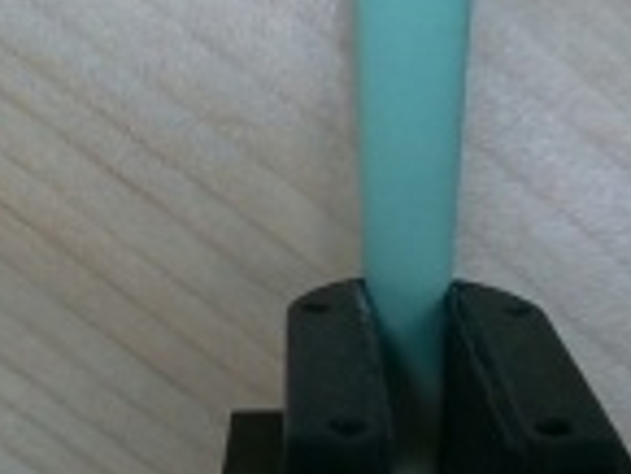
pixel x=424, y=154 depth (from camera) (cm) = 8.8
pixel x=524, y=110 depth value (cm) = 11.3
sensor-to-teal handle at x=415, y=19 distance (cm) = 8.2
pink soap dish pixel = not found
